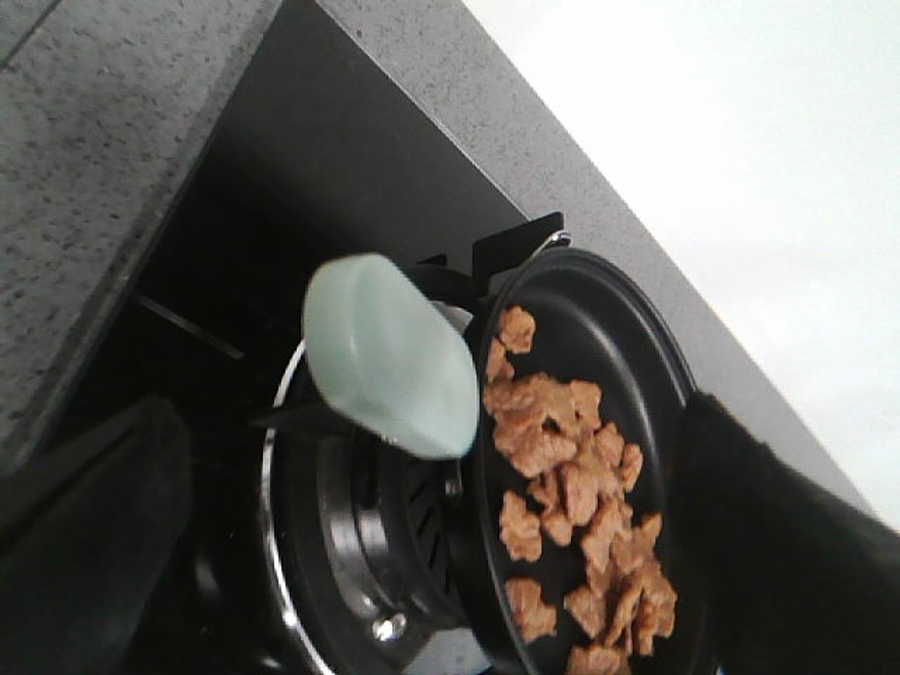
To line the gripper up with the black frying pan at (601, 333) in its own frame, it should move 2.7 inches to the right and 1.7 inches down.
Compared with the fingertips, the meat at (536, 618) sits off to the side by 1.1 inches to the right.
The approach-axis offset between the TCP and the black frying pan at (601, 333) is 7.0 inches.
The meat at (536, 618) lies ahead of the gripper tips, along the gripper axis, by 2.9 inches.
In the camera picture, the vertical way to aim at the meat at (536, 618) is down.
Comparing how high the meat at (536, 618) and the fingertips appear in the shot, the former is lower.
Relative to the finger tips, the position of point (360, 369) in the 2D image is higher.
